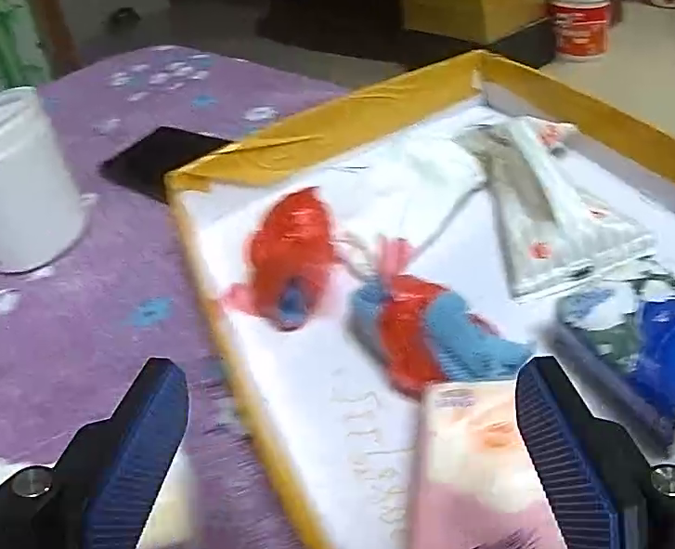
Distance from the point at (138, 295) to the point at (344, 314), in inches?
5.0 inches
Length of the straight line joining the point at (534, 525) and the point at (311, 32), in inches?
123.2 inches
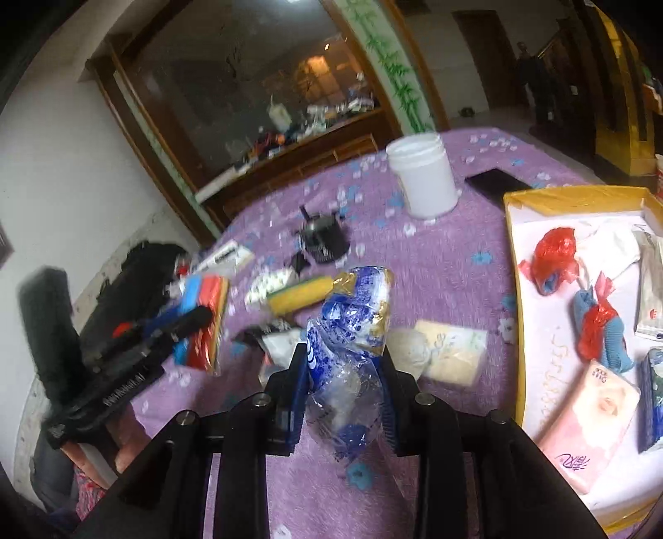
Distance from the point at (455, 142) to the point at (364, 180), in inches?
10.5 inches
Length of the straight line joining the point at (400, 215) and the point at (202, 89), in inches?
61.6 inches
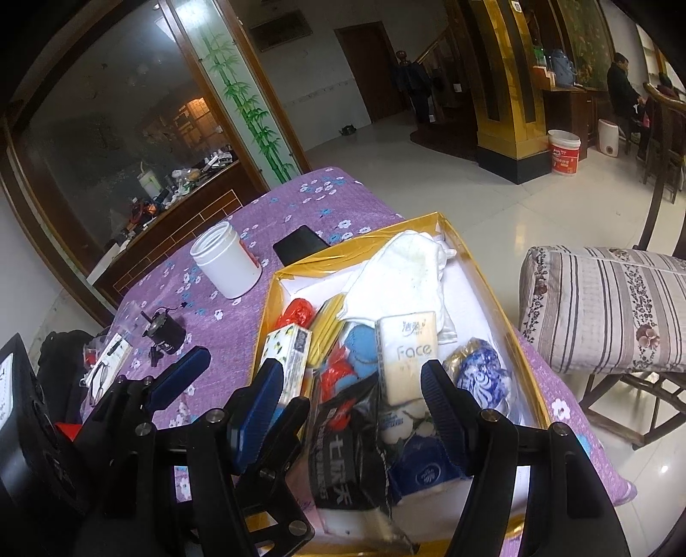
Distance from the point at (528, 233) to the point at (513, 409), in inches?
60.2 inches
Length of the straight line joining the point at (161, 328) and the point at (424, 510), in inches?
17.7 inches
